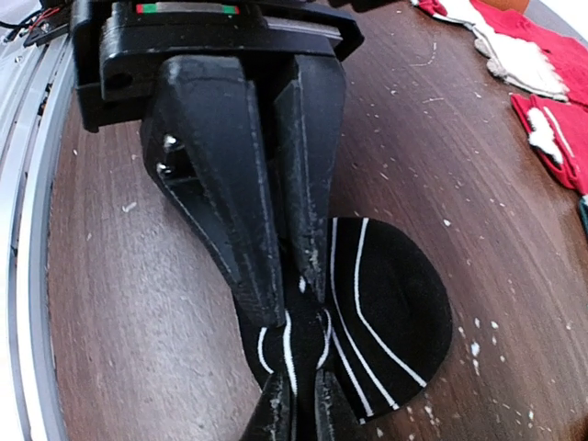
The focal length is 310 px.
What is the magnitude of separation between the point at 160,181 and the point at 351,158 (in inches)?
3.67

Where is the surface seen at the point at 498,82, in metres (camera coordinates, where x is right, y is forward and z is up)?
(0.160, 0.198, 0.108)

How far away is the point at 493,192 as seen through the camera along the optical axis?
0.150m

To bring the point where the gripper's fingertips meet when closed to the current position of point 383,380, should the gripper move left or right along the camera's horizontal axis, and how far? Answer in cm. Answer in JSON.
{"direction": "right", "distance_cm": 3.0}

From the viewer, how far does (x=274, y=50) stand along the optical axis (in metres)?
0.079

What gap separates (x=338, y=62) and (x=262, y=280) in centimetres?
7.1

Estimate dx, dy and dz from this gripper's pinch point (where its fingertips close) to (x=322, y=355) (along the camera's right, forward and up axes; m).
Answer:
(0.005, -0.005, 0.014)

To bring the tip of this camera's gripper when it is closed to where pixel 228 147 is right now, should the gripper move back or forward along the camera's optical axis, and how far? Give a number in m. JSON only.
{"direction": "back", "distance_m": 0.018}

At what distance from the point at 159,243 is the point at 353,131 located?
11.4cm

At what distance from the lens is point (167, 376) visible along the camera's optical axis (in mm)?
106

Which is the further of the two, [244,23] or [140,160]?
[140,160]

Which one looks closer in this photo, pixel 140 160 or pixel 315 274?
pixel 315 274

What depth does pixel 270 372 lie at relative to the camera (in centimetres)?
9.1

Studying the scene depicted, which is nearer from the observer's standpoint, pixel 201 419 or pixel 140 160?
pixel 201 419

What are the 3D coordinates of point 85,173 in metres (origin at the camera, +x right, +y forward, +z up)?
(-0.121, 0.148, 0.025)

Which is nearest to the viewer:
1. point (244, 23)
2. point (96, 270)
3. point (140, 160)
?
point (244, 23)

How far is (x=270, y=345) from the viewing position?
0.091m

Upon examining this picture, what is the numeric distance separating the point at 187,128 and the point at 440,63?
21.2cm

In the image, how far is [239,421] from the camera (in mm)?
100

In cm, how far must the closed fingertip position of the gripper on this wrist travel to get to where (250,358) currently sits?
2.4

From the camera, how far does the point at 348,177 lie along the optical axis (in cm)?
14.9

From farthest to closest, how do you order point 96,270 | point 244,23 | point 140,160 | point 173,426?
point 140,160, point 96,270, point 173,426, point 244,23

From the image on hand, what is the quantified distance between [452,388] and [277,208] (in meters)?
0.102

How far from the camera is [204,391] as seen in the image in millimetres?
104

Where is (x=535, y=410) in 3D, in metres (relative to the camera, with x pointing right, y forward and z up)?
(0.112, 0.098, -0.090)

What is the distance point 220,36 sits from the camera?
71mm

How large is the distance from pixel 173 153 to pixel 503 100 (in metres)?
0.226
